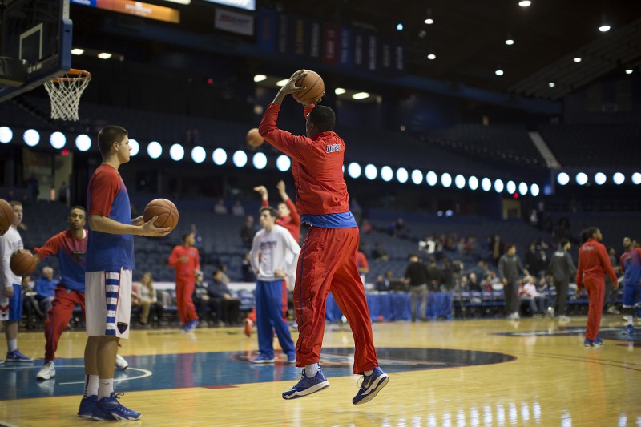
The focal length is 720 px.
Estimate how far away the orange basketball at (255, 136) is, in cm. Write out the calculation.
Edges: (249, 129), (259, 146)
True size: about 24.9 cm
Size in the image = sqrt((259 - 249)^2 + (146 - 129)^2) = 20 px
Distance from the camera = focal length * true size / size in the image = 720 * 24.9 / 20 = 896.4 cm
